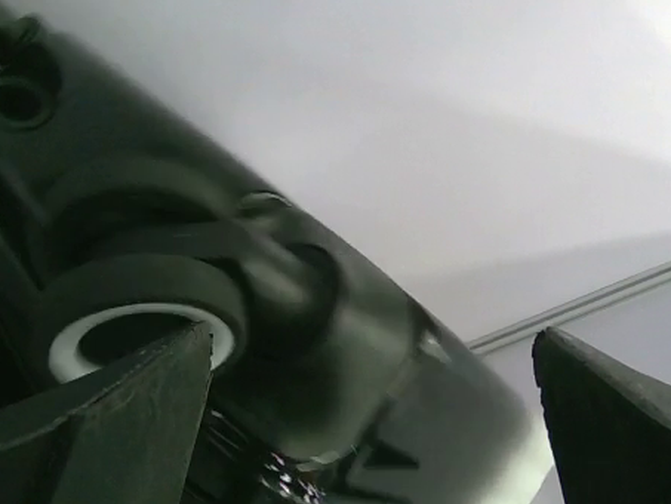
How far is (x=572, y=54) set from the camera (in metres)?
0.602

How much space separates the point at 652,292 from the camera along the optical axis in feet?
3.389

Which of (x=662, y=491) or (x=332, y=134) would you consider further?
(x=332, y=134)

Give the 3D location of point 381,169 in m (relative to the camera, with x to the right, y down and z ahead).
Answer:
(0.057, -0.100, 0.708)

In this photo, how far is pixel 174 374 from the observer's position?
0.407ft

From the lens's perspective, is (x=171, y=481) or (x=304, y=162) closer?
(x=171, y=481)

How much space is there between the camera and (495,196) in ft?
2.561

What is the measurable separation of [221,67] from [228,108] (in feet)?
0.163

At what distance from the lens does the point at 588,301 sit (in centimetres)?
106.2

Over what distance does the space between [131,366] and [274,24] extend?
1.572 feet

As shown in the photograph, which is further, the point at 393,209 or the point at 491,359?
the point at 491,359

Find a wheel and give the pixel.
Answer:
[138,322]

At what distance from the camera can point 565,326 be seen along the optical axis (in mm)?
1086

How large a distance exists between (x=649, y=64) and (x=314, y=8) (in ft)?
1.274

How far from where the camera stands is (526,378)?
109.6 cm

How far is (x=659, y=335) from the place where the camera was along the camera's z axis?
1.000 metres

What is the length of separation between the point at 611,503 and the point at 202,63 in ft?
1.749

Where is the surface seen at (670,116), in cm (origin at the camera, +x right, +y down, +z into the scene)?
(42.5, -17.3, 70.4)
